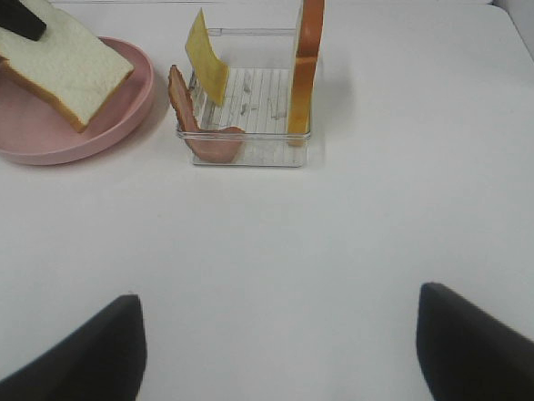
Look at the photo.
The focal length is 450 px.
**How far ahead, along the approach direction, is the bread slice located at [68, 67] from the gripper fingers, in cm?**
Looks like 39.1 centimetres.

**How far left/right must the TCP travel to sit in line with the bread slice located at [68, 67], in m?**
Roughly 0.202 metres left for the bread slice located at [68, 67].

